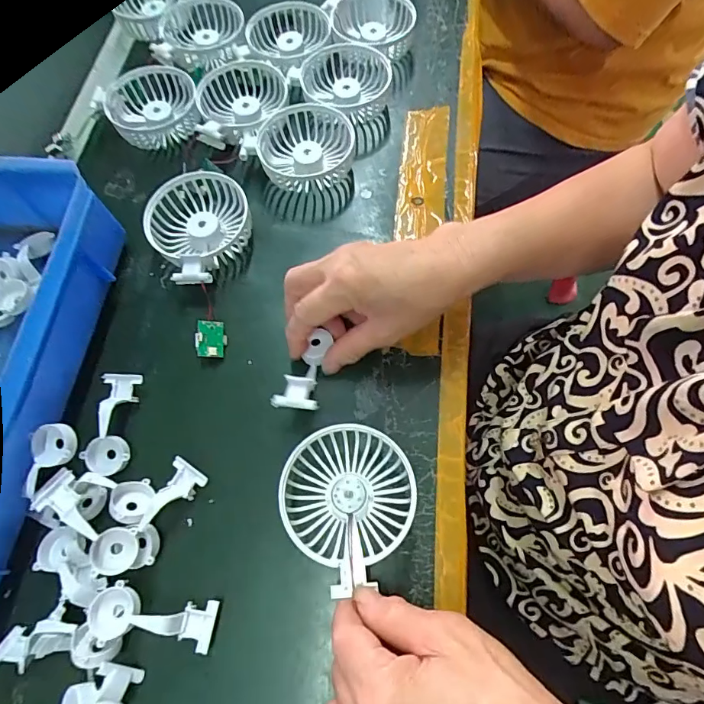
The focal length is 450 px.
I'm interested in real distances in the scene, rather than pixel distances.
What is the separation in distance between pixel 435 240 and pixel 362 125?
19.3cm

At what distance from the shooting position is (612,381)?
0.895ft

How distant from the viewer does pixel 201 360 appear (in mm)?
364

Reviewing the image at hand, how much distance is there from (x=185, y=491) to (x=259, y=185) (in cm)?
28.2

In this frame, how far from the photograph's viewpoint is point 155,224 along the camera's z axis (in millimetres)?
390

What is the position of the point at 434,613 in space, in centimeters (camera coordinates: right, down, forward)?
(4.4, 13.9, 24.2)

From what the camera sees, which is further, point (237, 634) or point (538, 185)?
point (538, 185)

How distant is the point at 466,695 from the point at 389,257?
0.244m

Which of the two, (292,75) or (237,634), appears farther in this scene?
(292,75)

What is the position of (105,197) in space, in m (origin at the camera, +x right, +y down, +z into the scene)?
(-0.232, -0.145, 0.427)

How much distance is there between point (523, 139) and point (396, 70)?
9.82 inches

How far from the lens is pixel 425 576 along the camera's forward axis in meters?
0.306

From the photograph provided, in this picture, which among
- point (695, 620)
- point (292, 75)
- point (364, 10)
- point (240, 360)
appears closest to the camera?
point (695, 620)

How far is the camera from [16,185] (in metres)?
0.359

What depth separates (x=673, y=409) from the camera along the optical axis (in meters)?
0.211

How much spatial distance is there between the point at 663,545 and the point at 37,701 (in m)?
0.371

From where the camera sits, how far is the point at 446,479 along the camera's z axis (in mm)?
326

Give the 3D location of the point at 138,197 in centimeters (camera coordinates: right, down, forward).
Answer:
(-19.6, -14.2, 41.8)

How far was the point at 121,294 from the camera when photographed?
1.266 feet

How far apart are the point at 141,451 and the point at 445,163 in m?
0.363

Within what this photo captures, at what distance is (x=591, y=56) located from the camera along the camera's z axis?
22.34 inches

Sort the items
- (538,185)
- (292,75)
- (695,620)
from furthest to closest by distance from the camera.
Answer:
(538,185) → (292,75) → (695,620)

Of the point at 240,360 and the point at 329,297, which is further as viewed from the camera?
the point at 240,360
